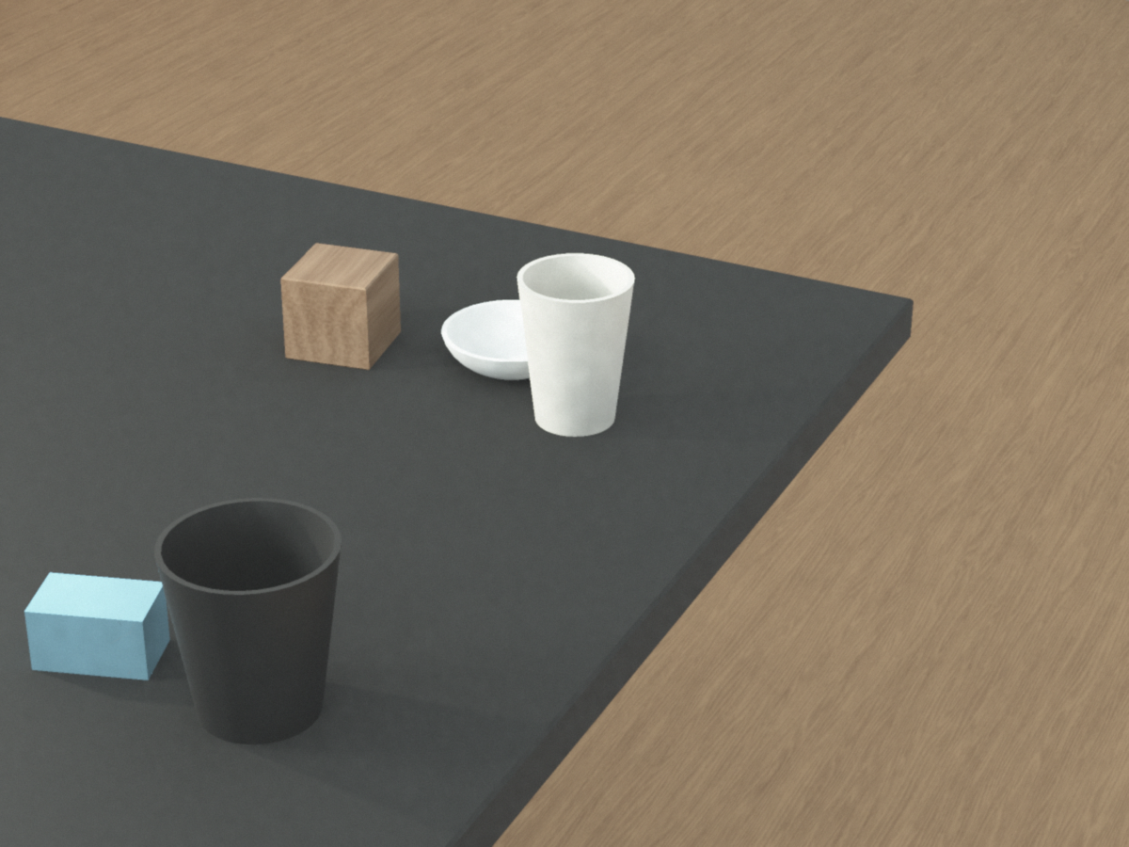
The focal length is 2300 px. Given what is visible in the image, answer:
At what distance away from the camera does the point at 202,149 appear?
12.359 ft

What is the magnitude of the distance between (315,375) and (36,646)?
0.334m

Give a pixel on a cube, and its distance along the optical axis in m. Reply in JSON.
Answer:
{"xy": [341, 306], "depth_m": 1.387}

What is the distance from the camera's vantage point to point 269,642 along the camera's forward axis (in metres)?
1.031

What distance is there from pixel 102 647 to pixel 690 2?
350.4cm

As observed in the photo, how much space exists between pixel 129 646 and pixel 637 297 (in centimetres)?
50.5

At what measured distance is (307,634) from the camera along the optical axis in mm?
1042

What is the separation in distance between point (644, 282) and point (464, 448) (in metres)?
0.252

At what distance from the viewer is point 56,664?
1115mm

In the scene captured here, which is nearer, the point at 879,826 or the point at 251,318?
the point at 251,318

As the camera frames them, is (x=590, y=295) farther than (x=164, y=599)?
Yes

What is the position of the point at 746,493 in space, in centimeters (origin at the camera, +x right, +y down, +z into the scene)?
(10.1, 3.9, 127.4)

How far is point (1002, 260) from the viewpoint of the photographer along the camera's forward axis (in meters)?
3.387

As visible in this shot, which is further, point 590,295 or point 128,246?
point 128,246

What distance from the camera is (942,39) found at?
4266 mm

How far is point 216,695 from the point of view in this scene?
105.2 centimetres

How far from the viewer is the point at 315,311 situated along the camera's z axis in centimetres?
139.4

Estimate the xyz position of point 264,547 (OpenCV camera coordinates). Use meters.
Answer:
(-0.142, 0.059, 1.092)
